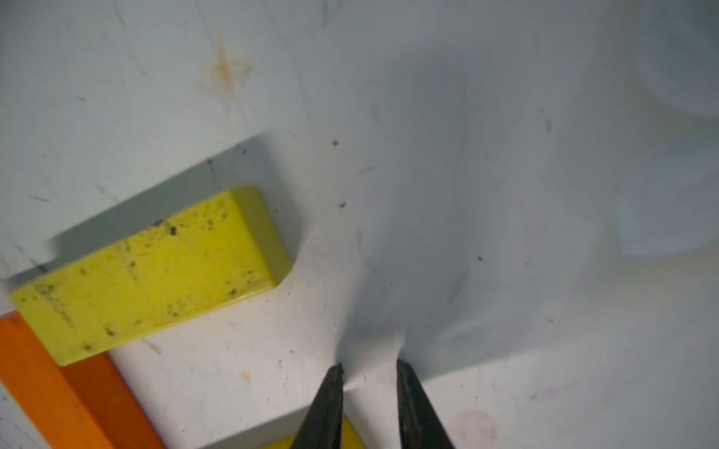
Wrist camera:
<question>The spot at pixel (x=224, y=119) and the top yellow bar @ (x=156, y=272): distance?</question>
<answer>about 4.9 cm</answer>
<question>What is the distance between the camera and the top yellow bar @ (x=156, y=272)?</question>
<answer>about 7.8 cm</answer>
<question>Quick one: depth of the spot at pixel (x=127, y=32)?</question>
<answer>about 7.5 cm</answer>
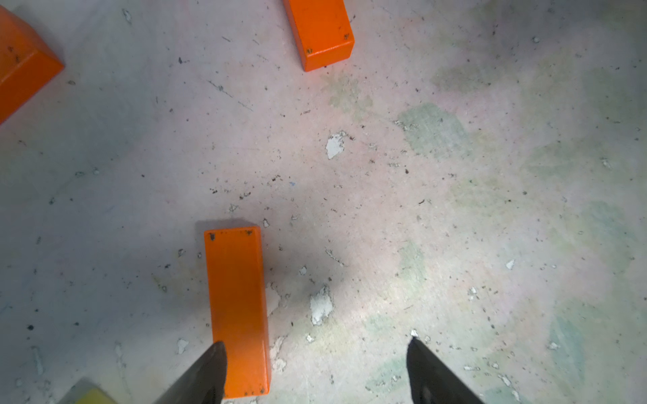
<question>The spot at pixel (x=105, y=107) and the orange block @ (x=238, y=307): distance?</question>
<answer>about 12.8 cm</answer>
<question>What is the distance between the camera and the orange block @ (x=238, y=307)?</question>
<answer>about 11.7 cm</answer>
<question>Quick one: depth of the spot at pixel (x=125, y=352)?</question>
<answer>about 13.3 cm</answer>
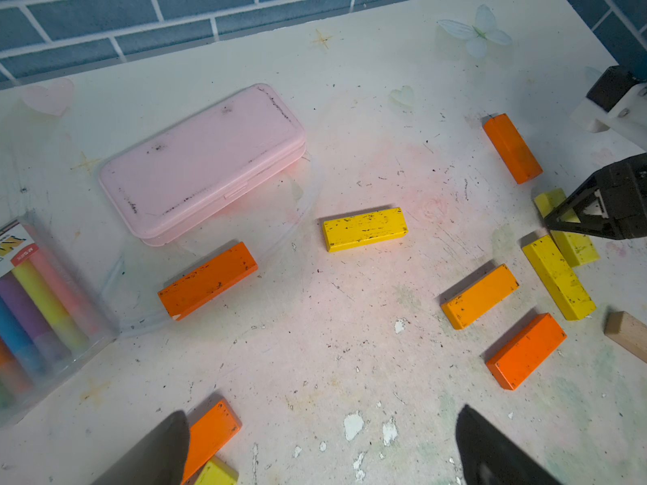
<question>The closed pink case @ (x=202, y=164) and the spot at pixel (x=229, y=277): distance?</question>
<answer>about 10.9 cm</answer>
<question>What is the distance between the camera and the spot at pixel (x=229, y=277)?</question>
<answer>about 25.9 cm</answer>
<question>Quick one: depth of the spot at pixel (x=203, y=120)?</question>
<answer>about 28.9 cm</answer>
